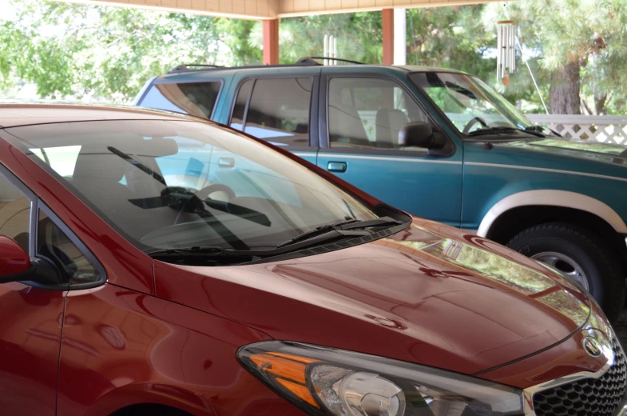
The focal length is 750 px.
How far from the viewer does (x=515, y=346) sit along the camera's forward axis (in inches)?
79.0

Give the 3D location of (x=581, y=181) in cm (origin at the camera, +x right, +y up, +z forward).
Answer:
(169, 17, 471)

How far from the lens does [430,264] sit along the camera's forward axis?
8.19ft

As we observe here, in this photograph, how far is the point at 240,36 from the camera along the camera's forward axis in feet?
80.5

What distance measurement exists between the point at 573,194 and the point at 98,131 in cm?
313

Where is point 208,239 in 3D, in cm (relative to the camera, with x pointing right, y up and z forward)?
(-35, -11, 249)

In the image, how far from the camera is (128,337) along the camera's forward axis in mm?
1987

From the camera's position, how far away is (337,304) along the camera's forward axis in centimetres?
202

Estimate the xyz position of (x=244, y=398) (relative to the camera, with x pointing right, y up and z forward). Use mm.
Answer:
(-167, -461, 1816)

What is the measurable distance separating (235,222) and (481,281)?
87 cm

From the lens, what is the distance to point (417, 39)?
21344 millimetres

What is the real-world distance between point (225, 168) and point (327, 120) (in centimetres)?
251

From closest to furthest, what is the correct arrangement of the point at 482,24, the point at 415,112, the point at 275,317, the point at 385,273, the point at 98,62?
1. the point at 275,317
2. the point at 385,273
3. the point at 415,112
4. the point at 482,24
5. the point at 98,62

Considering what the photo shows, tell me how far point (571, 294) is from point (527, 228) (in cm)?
250

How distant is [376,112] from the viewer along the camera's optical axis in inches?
212

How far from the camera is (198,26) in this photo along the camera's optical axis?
82.2 ft

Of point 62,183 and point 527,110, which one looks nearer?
point 62,183

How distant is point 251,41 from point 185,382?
22.8 m

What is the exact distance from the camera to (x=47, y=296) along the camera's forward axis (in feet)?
7.07

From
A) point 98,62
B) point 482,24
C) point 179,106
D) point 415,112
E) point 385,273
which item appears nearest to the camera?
point 385,273

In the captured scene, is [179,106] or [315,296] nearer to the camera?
[315,296]

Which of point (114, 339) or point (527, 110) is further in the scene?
point (527, 110)

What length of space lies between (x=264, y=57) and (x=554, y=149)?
8553 mm
